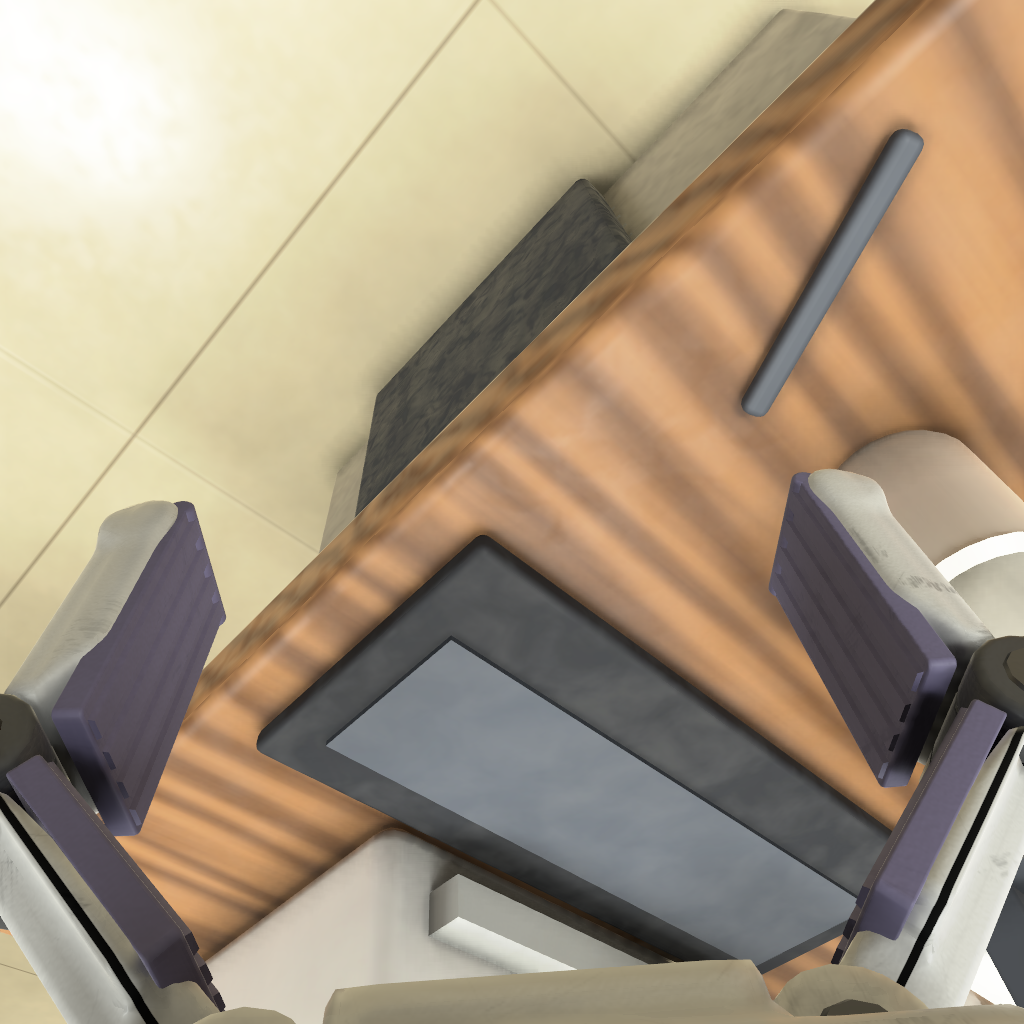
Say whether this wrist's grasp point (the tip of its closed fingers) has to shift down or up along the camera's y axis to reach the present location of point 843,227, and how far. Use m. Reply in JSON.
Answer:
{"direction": "up", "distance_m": 0.133}

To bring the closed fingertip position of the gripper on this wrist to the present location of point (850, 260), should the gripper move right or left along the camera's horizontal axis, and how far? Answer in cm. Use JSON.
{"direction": "right", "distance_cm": 15.5}

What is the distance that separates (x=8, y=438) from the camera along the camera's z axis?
48.49 inches

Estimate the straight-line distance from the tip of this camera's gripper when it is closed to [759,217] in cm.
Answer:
28.7

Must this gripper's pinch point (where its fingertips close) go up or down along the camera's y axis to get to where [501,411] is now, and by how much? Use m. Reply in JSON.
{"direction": "up", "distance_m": 0.058}

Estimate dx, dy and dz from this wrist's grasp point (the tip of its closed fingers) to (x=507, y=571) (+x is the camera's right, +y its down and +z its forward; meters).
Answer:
(0.000, 0.028, 0.308)

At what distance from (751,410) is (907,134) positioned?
0.441 ft

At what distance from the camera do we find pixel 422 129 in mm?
1024

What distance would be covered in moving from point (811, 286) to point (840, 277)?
1.3 centimetres

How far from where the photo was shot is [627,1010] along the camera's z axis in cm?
5.6

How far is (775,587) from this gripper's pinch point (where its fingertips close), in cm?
4.9

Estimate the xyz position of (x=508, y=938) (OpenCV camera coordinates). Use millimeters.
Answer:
(-2, 289, 544)

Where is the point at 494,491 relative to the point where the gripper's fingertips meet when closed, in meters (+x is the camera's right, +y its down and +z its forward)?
(-0.007, -0.017, 0.299)

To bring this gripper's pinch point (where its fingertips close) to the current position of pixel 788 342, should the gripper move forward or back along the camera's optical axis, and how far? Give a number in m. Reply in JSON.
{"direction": "forward", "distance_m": 0.248}

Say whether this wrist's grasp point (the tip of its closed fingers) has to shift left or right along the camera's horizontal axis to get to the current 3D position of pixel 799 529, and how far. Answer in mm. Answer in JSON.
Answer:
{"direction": "right", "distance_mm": 49}

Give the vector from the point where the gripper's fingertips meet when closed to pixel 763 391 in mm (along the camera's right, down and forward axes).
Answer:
(127, -65, 262)

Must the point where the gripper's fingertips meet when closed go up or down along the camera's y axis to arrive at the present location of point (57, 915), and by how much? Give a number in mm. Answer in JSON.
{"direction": "down", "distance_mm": 33}

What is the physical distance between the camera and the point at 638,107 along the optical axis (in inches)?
40.35

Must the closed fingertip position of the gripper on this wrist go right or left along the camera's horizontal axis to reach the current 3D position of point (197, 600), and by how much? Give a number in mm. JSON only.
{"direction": "left", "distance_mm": 48}
